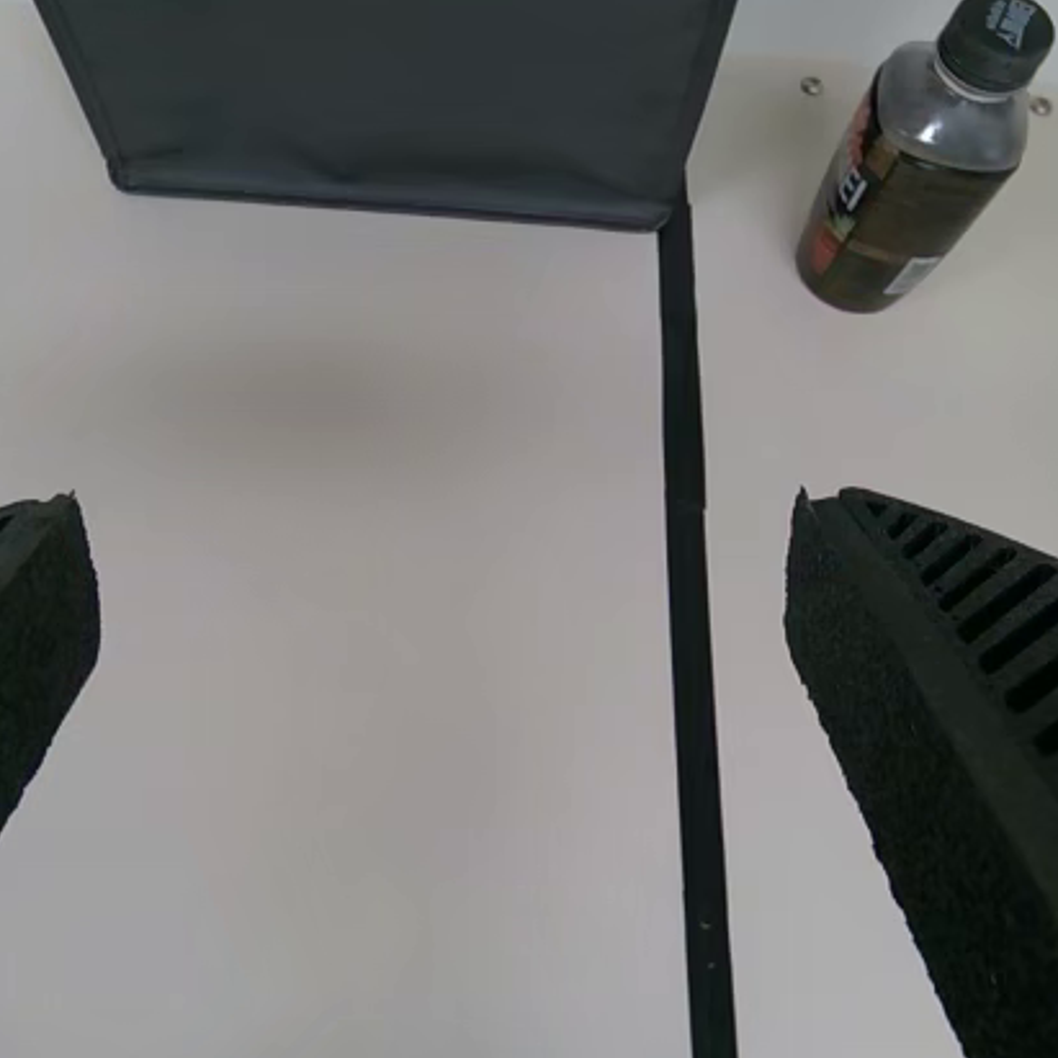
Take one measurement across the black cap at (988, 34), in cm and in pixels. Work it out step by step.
Actual size ≈ 4.0 cm
Opposite edges: (955, 12), (1038, 67)
Size in the image = √((1038 − 955)² + (67 − 12)²) = 100 px
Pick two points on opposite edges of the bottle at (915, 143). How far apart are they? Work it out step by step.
Actual size ≈ 7.0 cm
Opposite edges: (856, 114), (1001, 186)
Size in the image = √((1001 − 856)² + (186 − 114)²) = 162 px
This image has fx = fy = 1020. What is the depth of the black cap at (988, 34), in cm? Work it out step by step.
Depth = focal length × actual size ÷ size in the image = 1020 × 4.0 ÷ 100 = 40.8 cm
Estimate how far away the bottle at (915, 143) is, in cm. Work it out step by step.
Depth = focal length × actual size ÷ size in the image = 1020 × 7.0 ÷ 162 = 44.1 cm
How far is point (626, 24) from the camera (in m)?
0.43
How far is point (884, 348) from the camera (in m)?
0.52
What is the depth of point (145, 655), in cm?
42.7
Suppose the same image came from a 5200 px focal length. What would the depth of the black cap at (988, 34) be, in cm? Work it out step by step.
Depth = focal length × actual size ÷ size in the image = 5200 × 4.0 ÷ 100 = 208.0 cm
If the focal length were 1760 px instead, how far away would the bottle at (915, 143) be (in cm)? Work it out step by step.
Depth = focal length × actual size ÷ size in the image = 1760 × 7.0 ÷ 162 = 76.0 cm
